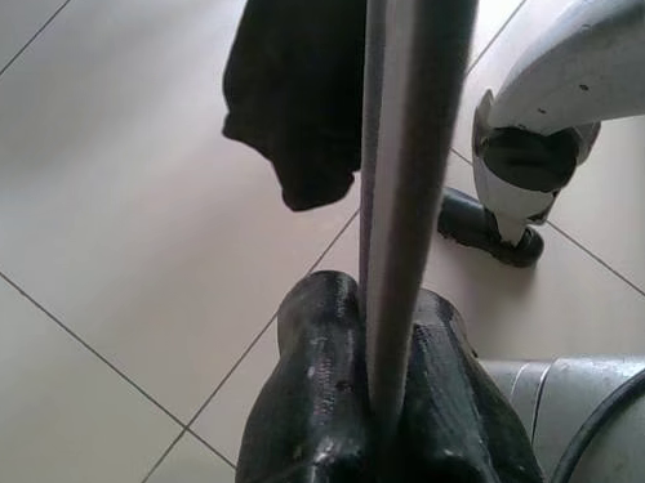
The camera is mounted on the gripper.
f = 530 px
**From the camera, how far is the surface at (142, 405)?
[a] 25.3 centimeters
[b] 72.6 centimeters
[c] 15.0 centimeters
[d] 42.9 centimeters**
b

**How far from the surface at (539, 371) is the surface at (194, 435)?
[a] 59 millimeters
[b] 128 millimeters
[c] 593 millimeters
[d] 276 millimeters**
c

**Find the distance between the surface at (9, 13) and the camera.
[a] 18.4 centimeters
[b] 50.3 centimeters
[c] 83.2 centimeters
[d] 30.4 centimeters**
c

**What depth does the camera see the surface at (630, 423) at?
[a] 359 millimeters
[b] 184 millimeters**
b

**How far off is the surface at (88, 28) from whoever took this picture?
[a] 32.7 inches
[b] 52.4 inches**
a

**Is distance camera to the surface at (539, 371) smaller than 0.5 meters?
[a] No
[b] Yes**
b

